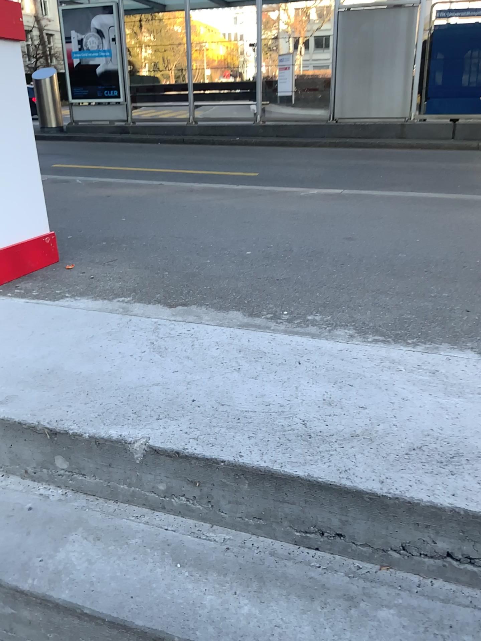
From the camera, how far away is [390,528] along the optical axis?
3.40 ft

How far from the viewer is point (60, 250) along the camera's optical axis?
271 cm

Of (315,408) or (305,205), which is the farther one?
(305,205)

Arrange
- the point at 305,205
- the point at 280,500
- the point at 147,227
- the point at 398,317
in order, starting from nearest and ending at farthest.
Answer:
the point at 280,500
the point at 398,317
the point at 147,227
the point at 305,205

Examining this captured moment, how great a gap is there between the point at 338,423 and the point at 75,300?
121 centimetres

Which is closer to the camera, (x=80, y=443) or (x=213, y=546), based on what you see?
(x=213, y=546)

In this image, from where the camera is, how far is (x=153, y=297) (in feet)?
6.69

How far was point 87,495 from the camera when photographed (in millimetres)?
1266

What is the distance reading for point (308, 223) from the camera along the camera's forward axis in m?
3.26

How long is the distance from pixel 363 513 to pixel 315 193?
138 inches

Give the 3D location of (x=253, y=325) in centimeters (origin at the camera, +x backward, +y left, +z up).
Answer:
(-178, -5, -4)

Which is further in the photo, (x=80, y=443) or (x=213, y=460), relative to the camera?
(x=80, y=443)

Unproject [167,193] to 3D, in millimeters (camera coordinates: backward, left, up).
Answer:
(-4332, 582, 982)

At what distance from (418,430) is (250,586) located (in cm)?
49

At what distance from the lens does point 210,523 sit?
118cm

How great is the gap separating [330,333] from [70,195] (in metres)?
3.17

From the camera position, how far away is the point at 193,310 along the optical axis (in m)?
1.90

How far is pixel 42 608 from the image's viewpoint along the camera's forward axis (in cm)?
105

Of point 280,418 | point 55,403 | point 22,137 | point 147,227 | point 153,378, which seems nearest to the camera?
point 280,418

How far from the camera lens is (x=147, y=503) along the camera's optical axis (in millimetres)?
1225

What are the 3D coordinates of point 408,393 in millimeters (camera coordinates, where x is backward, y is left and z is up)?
(-1349, -428, -202)

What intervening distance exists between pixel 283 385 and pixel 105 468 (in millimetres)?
484

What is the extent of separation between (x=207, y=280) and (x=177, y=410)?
1019mm
